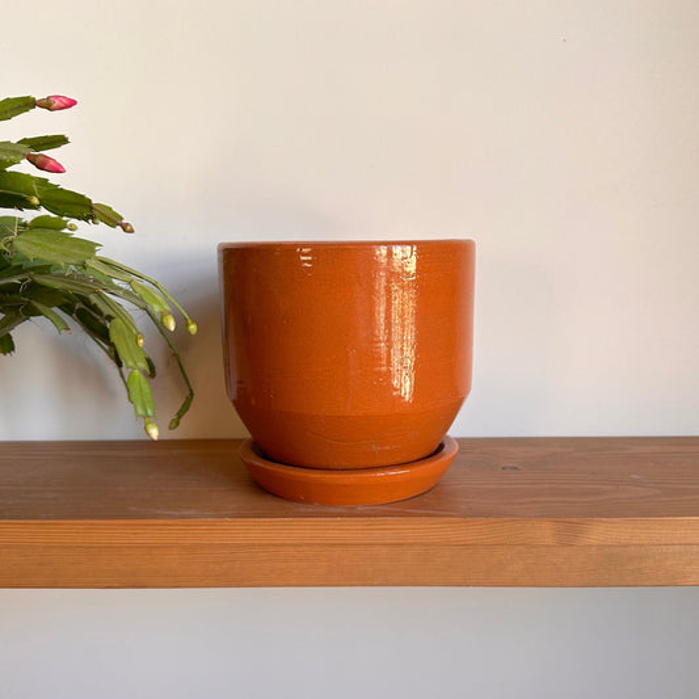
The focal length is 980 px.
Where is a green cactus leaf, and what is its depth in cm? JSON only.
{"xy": [54, 247], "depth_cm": 58.2}
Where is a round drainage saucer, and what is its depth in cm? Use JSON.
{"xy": [350, 480], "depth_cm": 63.6}
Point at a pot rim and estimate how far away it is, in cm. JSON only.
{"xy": [344, 243], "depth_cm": 61.4}
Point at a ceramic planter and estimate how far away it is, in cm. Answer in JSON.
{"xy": [348, 348], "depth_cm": 61.7}
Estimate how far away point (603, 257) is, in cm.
78.7
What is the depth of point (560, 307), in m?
0.794
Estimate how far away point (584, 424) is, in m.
0.811
